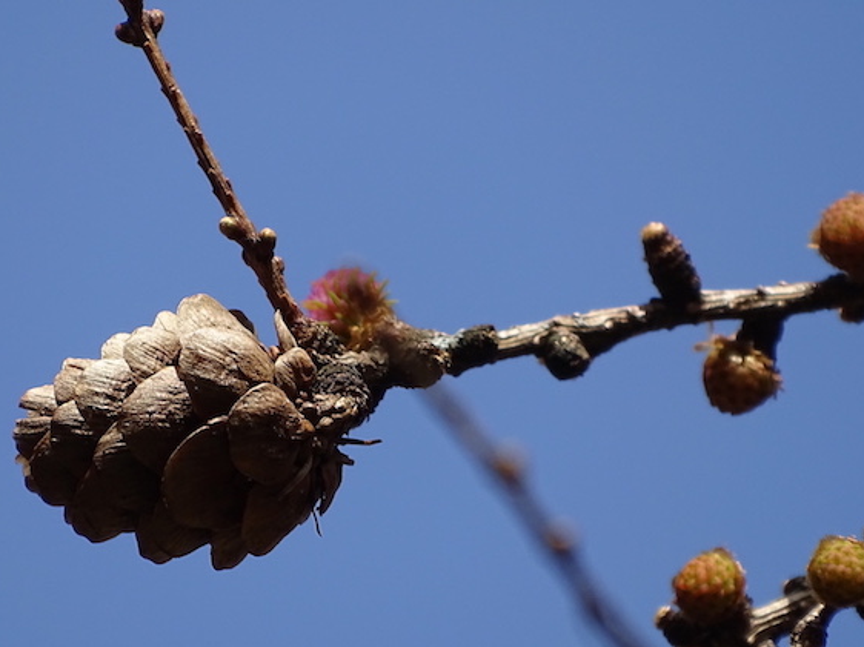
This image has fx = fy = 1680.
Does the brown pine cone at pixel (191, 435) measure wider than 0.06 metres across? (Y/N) N
